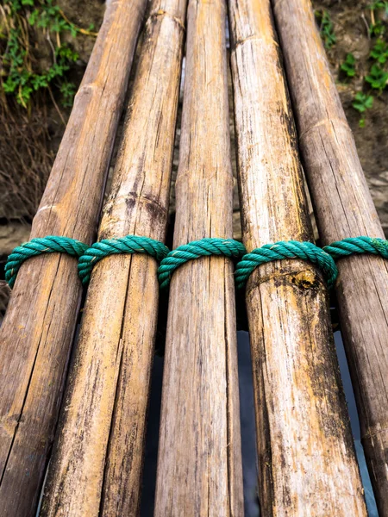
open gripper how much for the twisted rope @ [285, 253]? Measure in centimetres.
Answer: About 1.7 centimetres.
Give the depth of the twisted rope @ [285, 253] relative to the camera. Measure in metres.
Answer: About 0.696 metres.
